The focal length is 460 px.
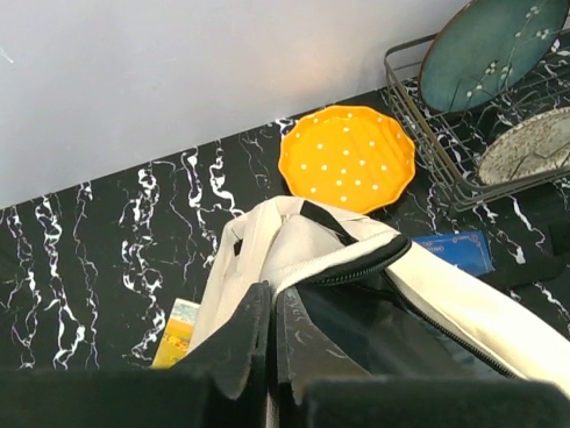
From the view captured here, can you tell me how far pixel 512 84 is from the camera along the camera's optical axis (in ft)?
2.267

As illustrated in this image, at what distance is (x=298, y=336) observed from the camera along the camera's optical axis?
3.77 inches

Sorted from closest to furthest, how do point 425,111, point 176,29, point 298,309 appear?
1. point 298,309
2. point 176,29
3. point 425,111

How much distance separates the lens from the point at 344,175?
0.660 meters

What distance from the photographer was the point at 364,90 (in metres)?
0.741

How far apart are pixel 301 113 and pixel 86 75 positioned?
326mm

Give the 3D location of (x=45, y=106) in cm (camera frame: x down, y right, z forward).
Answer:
(-13.5, -30.1, 56.8)

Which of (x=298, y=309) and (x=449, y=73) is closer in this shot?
(x=298, y=309)

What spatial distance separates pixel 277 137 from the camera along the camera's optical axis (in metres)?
0.717

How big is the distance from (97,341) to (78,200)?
0.751 ft

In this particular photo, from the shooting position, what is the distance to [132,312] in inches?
23.22

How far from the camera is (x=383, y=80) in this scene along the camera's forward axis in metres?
0.736

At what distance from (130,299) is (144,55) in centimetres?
31.3

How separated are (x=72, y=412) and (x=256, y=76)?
0.646 m

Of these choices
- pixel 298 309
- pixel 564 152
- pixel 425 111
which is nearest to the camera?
pixel 298 309

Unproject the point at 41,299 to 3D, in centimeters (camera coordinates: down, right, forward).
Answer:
(11.7, -33.5, 60.9)

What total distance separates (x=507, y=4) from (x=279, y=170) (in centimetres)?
36.4

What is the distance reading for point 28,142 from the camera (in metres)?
0.605

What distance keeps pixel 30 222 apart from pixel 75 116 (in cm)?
19.2

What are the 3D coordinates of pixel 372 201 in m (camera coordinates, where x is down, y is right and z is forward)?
(-0.016, 0.121, 0.632)

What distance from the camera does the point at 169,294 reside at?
59.8 cm

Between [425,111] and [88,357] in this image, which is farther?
[425,111]

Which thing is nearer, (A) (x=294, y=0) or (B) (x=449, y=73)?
(A) (x=294, y=0)
